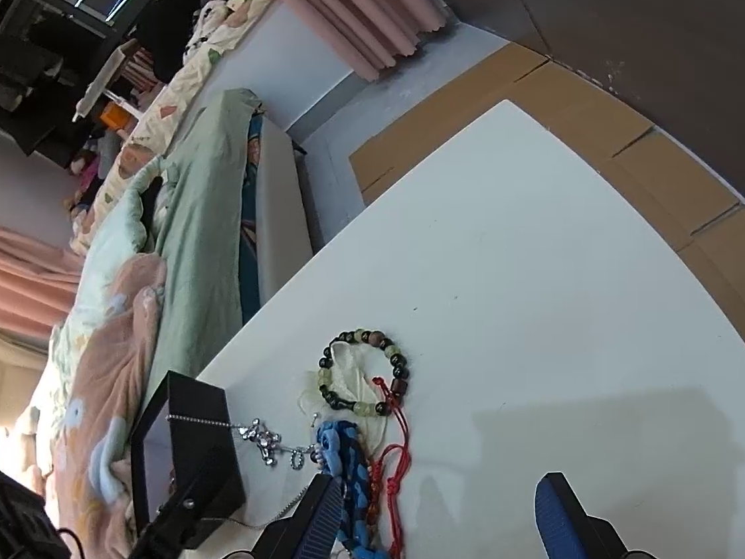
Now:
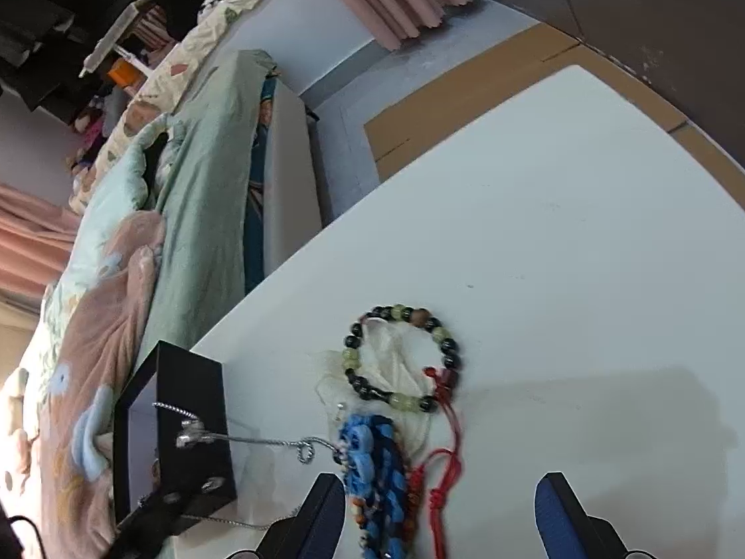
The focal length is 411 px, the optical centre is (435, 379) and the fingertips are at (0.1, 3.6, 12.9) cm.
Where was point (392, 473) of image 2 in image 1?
[357, 467]
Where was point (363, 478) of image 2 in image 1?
[333, 472]
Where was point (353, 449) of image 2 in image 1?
[325, 449]
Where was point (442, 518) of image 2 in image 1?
[397, 502]
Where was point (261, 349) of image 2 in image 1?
[256, 374]
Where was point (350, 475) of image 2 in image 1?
[325, 472]
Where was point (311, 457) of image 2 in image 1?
[301, 463]
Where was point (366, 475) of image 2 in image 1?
[335, 470]
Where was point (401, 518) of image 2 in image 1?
[365, 504]
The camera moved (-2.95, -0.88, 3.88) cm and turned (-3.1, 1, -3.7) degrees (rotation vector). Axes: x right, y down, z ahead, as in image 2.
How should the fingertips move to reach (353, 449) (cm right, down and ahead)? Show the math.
Same point in image 1: (325, 449)
Lens distortion: too large to triangulate
Depth by eye ~ 17.7 cm
Right of the camera = (x - centre x) * depth / focal length = (353 - 435) * 17.7 / 411 = -3.5 cm
Down from the camera = (y - centre y) * depth / focal length = (449 - 379) * 17.7 / 411 = 3.0 cm
Offset = (right, down, depth) - fingertips = (-3.5, 3.0, 17.7) - (0.1, 3.6, 12.9) = (-3.6, -0.6, 4.8) cm
If I closed now, would that point be between the fingertips? no
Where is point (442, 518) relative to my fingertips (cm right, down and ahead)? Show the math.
Same point in image 1: (397, 502)
Lens distortion: small
Corrected for the turn = (397, 502) rotated by (3.1, -1, 3.7) degrees = (383, 475)
Parallax in x = 383 - 442 = -59 px
Pixels from centre = 383 - 435 = -52 px
Depth = (focal length * move right - pixels from centre * move ahead) / parallax = (411 * (-2.95) - (-52) * 3.88) / (-59) = (-1212.45 - (-201.76)) / (-59) = -1010.69 / (-59) = 17.1 cm
Right of the camera ~ 0.3 cm
Down from the camera ~ 6.0 cm
Offset = (right, down, depth) - fingertips = (0.3, 6.0, 17.1) - (0.1, 3.6, 12.9) = (0.2, 2.4, 4.2) cm
If I closed now, would that point be between the fingertips? no
